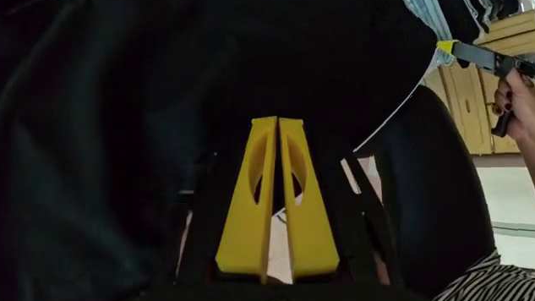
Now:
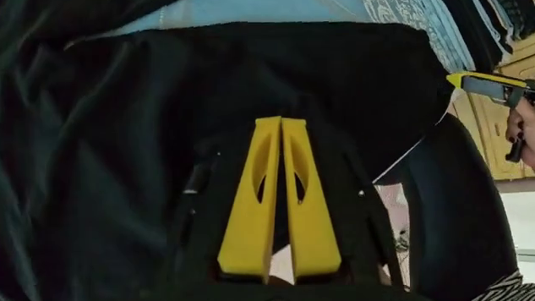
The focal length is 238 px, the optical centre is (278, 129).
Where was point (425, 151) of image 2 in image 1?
[401, 125]
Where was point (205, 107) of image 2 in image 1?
[156, 72]
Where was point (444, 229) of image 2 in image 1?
[420, 206]
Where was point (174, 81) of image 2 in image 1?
[120, 43]
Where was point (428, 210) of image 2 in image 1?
[403, 186]
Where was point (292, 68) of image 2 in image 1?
[258, 28]
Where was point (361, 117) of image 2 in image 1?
[335, 86]
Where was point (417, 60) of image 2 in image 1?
[395, 29]
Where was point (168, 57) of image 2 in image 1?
[114, 16]
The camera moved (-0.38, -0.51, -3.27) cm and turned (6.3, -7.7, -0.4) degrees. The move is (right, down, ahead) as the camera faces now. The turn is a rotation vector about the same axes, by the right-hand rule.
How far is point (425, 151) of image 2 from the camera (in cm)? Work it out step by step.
Match in image 1: (401, 125)
Lens distortion: too large to triangulate
Estimated depth ~ 37.7 cm
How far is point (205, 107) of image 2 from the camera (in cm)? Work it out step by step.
Match in image 1: (156, 72)
Lens distortion: too large to triangulate
Estimated depth ~ 22.4 cm
